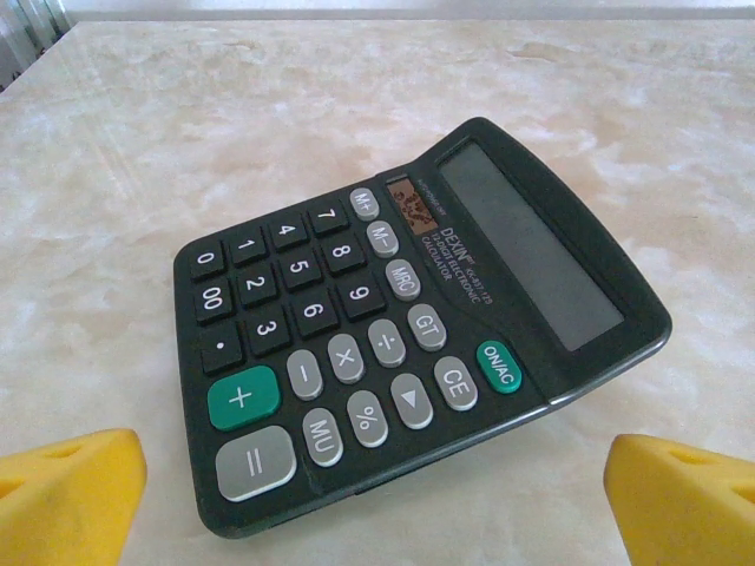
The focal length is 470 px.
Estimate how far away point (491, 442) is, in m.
0.15
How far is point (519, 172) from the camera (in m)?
0.17
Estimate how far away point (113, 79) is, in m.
0.32
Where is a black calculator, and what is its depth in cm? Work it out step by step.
Pixel: (401, 318)
Edge pixels: (183, 409), (602, 226)
Span in pixels = √((602 - 183)² + (409 - 226)²) = 457 px
Real span ≈ 14.8 cm
Depth = focal length · real span / span in pixels = 470 · 14.8 / 457 = 15.2 cm
